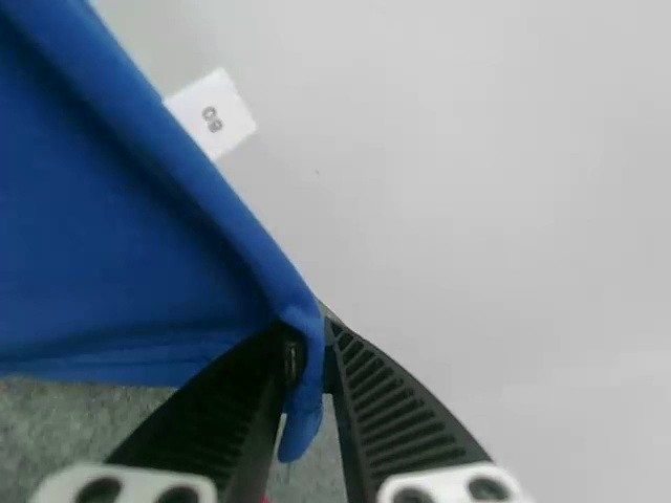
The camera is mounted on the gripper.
> From the viewpoint of this shot, is pixel column 373, row 50 under 90 cm away?
yes
> Could you estimate how far pixel column 494, row 18 is from the camera in cm?
40.1 cm
> Compute the depth of pixel column 566, row 405 in camera coordinates. Give it in cm.
58.9 cm
> Which is farther from the spot the photo was taken from, pixel column 471, row 373 or pixel column 548, row 173?
pixel column 471, row 373
> Pixel column 565, row 127 — depth in cm?
42.8 cm
> Compute the depth of pixel column 157, row 31 in camera coordinates. Give it in cm.
46.8 cm
